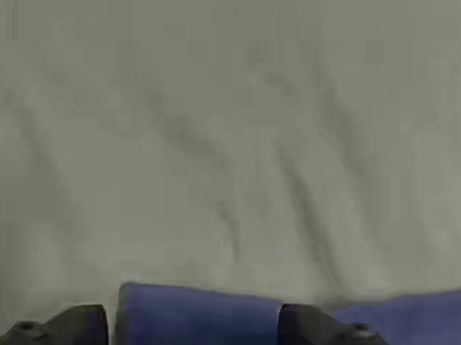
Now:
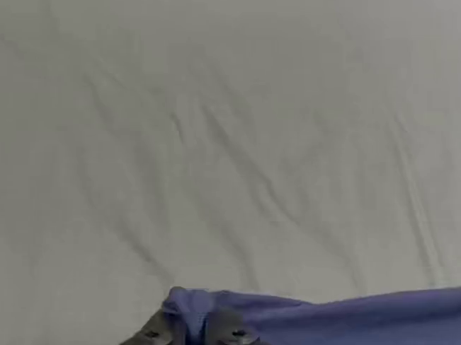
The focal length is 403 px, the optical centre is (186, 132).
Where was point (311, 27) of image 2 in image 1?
out of view
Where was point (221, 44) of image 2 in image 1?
out of view
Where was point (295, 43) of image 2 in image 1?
out of view
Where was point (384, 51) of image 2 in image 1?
out of view
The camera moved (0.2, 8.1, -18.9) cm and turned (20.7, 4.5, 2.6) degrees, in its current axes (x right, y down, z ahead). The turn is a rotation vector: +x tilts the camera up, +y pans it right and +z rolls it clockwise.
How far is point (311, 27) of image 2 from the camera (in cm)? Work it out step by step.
Match in image 1: out of view, so can't triangulate
Depth ~ 49.2 cm
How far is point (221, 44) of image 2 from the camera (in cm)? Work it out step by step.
Match in image 1: out of view, so can't triangulate
Depth ~ 41.3 cm
